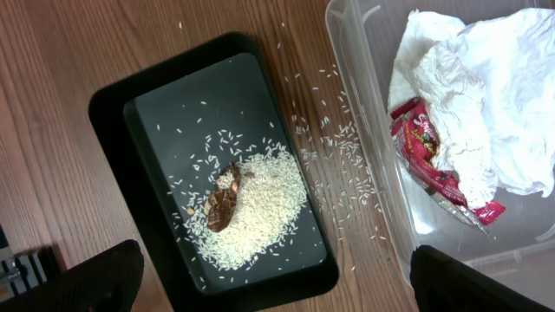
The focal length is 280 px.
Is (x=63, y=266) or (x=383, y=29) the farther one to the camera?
(x=63, y=266)

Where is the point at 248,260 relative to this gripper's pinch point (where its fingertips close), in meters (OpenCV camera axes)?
(-0.035, 0.086, 0.231)

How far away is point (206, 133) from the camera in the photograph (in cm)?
30.8

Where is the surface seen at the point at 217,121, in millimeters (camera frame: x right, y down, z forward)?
(-67, -38, 305)

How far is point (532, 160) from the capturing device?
0.849 ft

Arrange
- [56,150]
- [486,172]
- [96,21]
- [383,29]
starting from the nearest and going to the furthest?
[486,172]
[383,29]
[96,21]
[56,150]

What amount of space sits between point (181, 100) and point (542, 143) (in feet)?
1.161

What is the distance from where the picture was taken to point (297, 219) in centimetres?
31.3

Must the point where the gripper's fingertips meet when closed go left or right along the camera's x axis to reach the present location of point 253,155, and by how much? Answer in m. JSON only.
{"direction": "left", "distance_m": 0.027}

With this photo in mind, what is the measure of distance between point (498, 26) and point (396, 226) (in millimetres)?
209

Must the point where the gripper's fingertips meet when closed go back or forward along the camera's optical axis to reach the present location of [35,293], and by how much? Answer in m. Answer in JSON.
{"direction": "back", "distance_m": 0.036}

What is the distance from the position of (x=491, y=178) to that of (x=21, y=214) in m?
0.524

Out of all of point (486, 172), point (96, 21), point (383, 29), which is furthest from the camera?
point (96, 21)

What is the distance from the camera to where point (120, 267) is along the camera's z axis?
8.2cm

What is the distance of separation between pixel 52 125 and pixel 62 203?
0.095m

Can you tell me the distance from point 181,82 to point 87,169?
15.8 centimetres

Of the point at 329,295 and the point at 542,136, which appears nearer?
the point at 542,136

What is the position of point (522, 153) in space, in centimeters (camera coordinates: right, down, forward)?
(22.6, -0.3, 25.9)

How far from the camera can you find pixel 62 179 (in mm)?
337

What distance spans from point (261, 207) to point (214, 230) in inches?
2.16

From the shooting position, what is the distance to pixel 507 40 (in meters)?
0.247

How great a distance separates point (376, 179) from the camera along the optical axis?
29.9cm

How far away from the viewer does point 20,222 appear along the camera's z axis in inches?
13.87

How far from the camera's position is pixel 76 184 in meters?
0.336

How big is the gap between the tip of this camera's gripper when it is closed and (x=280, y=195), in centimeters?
21.3

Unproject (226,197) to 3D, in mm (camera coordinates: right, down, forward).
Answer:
(-55, 42, 296)
